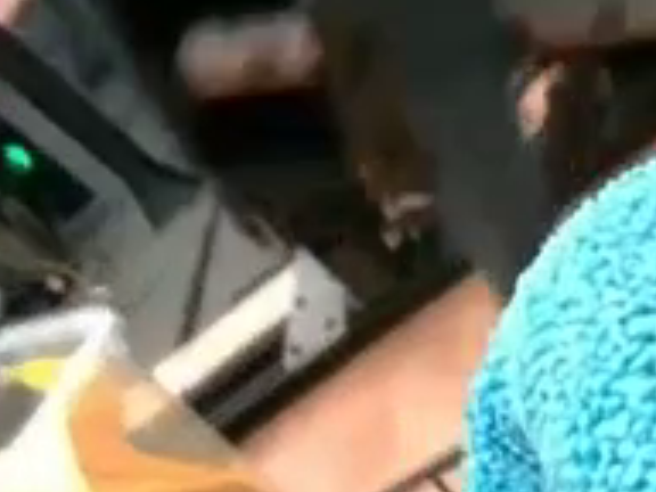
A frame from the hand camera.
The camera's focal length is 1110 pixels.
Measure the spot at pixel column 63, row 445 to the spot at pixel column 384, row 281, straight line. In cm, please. 22.0
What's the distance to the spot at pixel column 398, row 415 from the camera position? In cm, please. 64.6
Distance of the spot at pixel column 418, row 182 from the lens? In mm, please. 189
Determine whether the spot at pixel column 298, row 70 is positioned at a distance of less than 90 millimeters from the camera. no
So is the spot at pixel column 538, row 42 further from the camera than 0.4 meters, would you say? no
